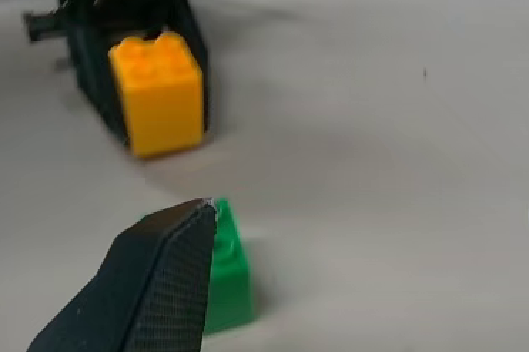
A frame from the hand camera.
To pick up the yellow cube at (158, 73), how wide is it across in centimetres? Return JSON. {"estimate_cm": 3.3}
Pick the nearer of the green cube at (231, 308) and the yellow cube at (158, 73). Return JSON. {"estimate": "green cube"}
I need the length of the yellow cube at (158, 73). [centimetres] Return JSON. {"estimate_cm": 4.7}
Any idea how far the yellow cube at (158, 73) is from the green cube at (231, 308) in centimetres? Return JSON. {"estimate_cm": 10.0}
